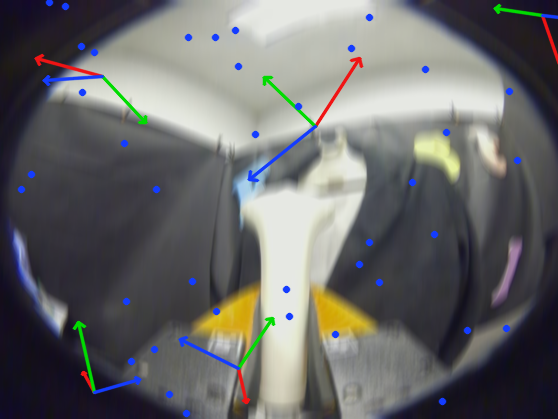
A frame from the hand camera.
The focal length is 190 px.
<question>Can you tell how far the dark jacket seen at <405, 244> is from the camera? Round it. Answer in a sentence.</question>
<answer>The camera is separated from the dark jacket seen at <405, 244> by 8 inches.</answer>
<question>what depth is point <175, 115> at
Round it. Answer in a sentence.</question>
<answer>The z-distance from the camera to point <175, 115> is 45 inches.</answer>
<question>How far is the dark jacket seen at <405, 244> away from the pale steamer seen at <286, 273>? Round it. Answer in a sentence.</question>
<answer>The distance of the dark jacket seen at <405, 244> from the pale steamer seen at <286, 273> is about 7 inches.</answer>
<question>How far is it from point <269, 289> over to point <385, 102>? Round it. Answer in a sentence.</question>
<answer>The actual distance between point <269, 289> and point <385, 102> is close to 59 inches.</answer>
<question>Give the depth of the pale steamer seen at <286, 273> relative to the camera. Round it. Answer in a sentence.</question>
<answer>The pale steamer seen at <286, 273> appears at a camera distance of 5 inches.</answer>
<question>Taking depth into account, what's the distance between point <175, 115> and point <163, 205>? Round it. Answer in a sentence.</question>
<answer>Point <163, 205> lies at a distance from point <175, 115> of about 39 inches.</answer>
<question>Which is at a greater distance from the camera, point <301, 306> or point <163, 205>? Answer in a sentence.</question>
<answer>For point <301, 306> versus point <163, 205>, the deeper object is point <163, 205>.</answer>
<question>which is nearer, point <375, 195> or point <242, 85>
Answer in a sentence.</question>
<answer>For point <375, 195> versus point <242, 85>, closer to the camera is point <375, 195>.</answer>
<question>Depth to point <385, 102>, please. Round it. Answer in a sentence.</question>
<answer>Point <385, 102> lies at roughly 38 inches from the camera.</answer>
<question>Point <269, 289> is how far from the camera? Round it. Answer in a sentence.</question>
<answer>Point <269, 289> lies at roughly 4 inches from the camera.</answer>
